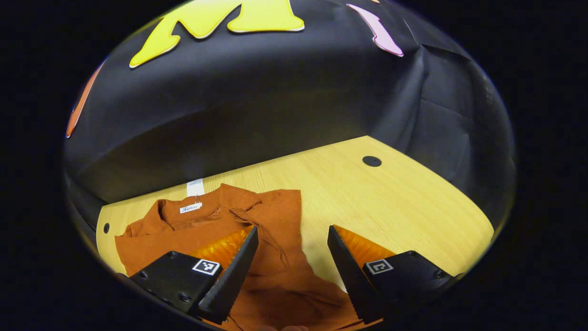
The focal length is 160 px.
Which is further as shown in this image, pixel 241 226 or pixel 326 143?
pixel 326 143

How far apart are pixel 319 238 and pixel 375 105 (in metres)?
0.42

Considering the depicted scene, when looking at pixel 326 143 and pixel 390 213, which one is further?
pixel 326 143

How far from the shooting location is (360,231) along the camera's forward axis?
19.2cm

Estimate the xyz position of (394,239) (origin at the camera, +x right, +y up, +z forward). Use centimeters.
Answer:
(15.4, -12.7, 16.9)

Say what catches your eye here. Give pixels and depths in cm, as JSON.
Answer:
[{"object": "rust-orange garment", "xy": [279, 216], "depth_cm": 23.3}, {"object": "wooden tabletop", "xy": [397, 199], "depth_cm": 23.6}]

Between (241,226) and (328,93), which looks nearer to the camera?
(241,226)

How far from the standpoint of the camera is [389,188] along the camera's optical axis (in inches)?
10.35

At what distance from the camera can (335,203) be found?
24.8 centimetres

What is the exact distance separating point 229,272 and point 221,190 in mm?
243

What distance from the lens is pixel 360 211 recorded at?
0.23m

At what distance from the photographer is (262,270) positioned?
0.485 ft

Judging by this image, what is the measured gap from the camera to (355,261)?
77 mm

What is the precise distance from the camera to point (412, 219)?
191 millimetres

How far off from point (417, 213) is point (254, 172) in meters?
0.36

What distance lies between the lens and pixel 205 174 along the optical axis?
0.31 meters

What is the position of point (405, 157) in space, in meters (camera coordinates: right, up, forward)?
(0.332, 0.030, 0.365)

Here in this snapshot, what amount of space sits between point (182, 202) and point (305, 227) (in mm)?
258
